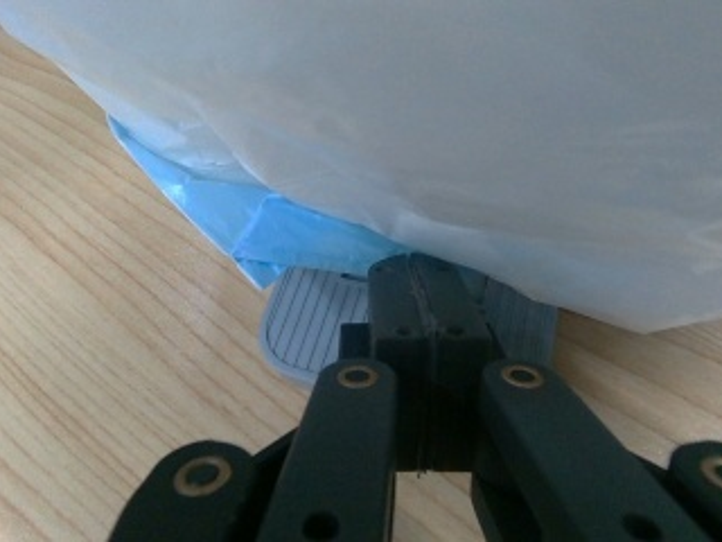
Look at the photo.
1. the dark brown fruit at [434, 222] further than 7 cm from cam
I can't see the dark brown fruit here.
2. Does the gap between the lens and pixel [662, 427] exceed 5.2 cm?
yes
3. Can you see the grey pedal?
yes
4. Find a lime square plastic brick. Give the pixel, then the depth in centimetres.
I don't see any lime square plastic brick in this image.
